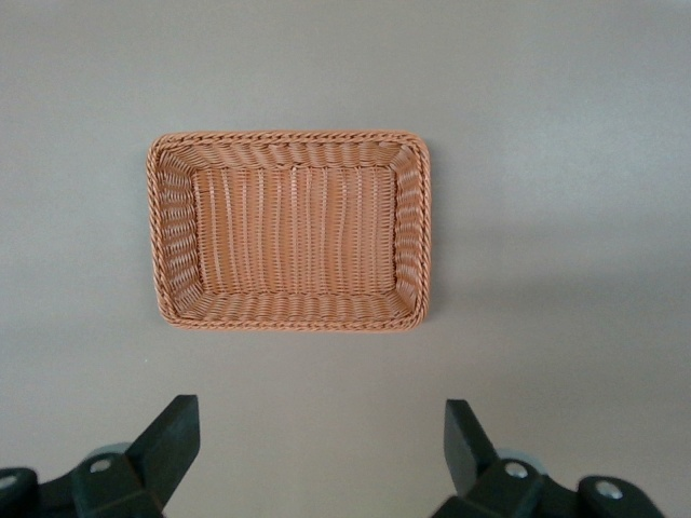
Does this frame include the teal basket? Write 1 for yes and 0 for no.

0

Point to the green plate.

can't see any green plate

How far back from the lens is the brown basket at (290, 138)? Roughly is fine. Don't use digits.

fifty centimetres

